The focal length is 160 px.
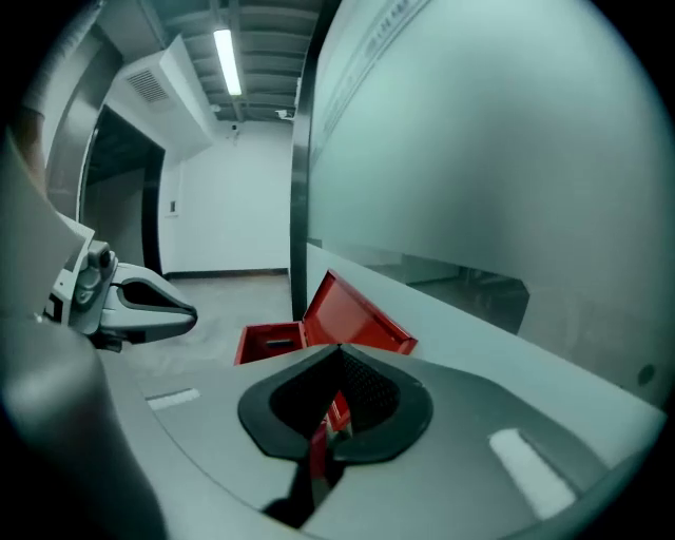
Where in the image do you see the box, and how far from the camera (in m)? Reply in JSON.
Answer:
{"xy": [269, 340], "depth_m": 0.450}

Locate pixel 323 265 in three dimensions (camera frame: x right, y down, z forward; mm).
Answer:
(-68, -6, 687)

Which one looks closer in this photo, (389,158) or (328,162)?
(389,158)

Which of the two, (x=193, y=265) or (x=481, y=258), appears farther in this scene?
(x=193, y=265)

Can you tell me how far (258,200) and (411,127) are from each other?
3.40 meters

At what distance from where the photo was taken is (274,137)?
2712 millimetres

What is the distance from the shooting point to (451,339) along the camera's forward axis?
0.15 m

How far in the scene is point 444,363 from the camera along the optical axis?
0.496ft

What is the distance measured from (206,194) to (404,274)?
392.4cm

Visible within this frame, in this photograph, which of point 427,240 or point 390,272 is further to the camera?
point 390,272

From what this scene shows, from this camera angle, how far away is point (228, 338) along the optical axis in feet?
3.81

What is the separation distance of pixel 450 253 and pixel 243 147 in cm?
408.4

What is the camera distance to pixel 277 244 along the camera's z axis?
10.346 feet

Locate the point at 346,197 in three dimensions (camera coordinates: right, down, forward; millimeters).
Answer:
(21, -188, 410)

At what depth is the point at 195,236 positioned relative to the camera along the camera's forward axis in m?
2.58

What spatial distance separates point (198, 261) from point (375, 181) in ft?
12.61

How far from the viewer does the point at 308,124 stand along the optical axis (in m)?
0.90

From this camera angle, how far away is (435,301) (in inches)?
6.81
